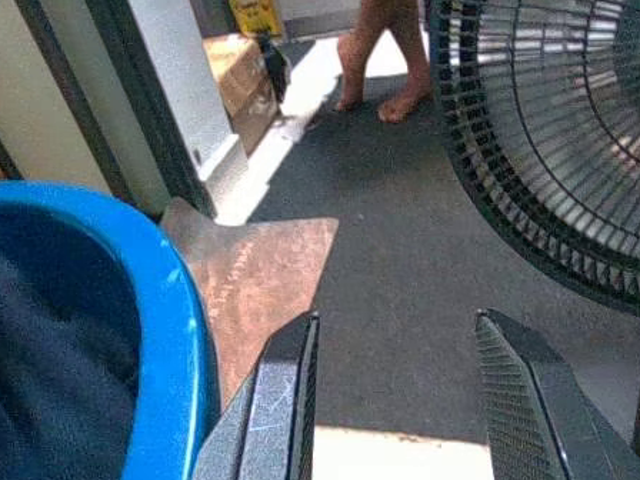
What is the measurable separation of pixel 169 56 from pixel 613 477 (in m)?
1.201

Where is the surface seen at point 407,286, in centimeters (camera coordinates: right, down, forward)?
(14.3, 7.5, 92.7)

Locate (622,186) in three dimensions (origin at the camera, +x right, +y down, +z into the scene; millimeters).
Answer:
(193, -34, 364)

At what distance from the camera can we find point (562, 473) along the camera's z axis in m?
0.068

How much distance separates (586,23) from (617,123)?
6.3 centimetres

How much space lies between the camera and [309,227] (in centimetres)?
113.8

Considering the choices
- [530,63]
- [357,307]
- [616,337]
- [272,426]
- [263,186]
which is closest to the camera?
[272,426]

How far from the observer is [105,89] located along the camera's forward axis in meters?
1.058

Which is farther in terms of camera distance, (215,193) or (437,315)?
(215,193)

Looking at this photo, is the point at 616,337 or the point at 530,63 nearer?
the point at 530,63

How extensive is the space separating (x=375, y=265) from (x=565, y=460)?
3.036 ft

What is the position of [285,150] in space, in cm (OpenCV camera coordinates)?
(-8.4, -22.2, 145.6)

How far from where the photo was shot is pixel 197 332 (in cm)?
16.3

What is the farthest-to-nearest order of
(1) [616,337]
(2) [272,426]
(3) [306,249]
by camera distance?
(3) [306,249] → (1) [616,337] → (2) [272,426]

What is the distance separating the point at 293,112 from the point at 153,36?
0.589m

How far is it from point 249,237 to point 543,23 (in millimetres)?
865

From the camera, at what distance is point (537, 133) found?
36.9 centimetres

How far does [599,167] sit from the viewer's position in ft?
1.198

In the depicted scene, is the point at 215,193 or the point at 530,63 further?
the point at 215,193

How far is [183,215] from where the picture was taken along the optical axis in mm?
1177

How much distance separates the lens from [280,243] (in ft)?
3.649

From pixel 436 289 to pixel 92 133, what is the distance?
2.054 ft

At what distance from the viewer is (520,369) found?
0.281 feet
